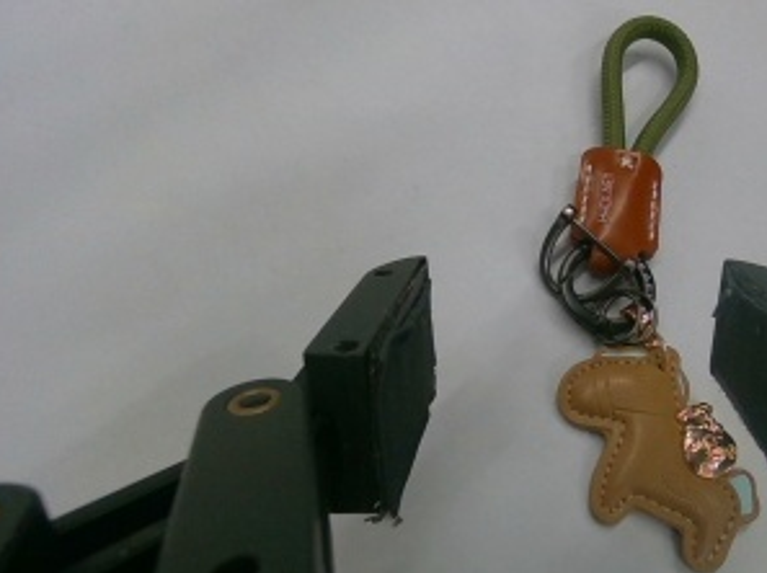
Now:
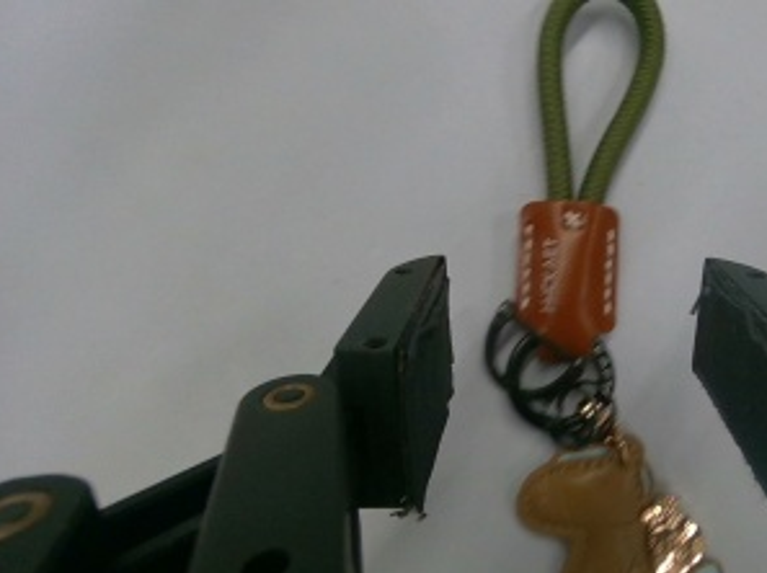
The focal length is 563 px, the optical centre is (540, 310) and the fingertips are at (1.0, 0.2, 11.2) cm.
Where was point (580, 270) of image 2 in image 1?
[632, 200]
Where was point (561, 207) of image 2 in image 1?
[617, 153]
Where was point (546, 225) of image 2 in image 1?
[604, 164]
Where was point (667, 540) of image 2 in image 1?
[703, 440]
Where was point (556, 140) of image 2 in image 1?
[614, 111]
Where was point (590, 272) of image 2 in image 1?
[639, 203]
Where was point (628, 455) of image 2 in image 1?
[666, 359]
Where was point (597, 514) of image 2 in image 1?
[635, 409]
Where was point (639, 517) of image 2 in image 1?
[676, 416]
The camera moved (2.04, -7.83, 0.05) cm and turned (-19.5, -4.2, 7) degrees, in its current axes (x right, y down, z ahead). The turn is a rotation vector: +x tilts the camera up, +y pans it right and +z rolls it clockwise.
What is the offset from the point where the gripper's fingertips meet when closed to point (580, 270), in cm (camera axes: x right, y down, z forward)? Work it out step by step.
Match in image 1: (632, 200)
Lens distortion: small
Without the rotation = (632, 200) rotated by (19.5, 4.2, -7) degrees = (662, -41)
Parallax in y = -41 - 270 = -311 px
Pixels from centre = -41 - 310 = -351 px
Depth = (focal length * move down - pixels from centre * move ahead) / parallax = (563 * (-7.83) - (-351) * 0.05) / (-311) = (-4408.29 - (-17.55)) / (-311) = -4390.74 / (-311) = 14.1 cm
Right of the camera = (x - centre x) * depth / focal length = (580 - 540) * 14.1 / 563 = 1.0 cm
Down from the camera = (y - centre y) * depth / focal length = (270 - 310) * 14.1 / 563 = -1.0 cm
From the fingertips = (right, down, depth) - fingertips = (1.0, -1.0, 14.1) - (1.0, 0.2, 11.2) = (0.0, -1.2, 2.9) cm
If I closed now, would that point be between the fingertips? no
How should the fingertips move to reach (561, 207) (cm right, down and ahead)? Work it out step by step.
Match in image 1: (617, 153)
Lens distortion: small
Without the rotation = (617, 153) rotated by (19.5, 4.2, -7) degrees = (641, -103)
Parallax in y = -103 - 207 = -310 px
Pixels from centre = -103 - 310 = -413 px
Depth = (focal length * move down - pixels from centre * move ahead) / parallax = (563 * (-7.83) - (-413) * 0.05) / (-310) = (-4408.29 - (-20.65)) / (-310) = -4387.64 / (-310) = 14.2 cm
Right of the camera = (x - centre x) * depth / focal length = (561 - 540) * 14.2 / 563 = 0.5 cm
Down from the camera = (y - centre y) * depth / focal length = (207 - 310) * 14.2 / 563 = -2.6 cm
From the fingertips = (right, down, depth) - fingertips = (0.5, -2.6, 14.2) - (1.0, 0.2, 11.2) = (-0.5, -2.8, 3.0) cm
If I closed now, would that point be between the fingertips? no
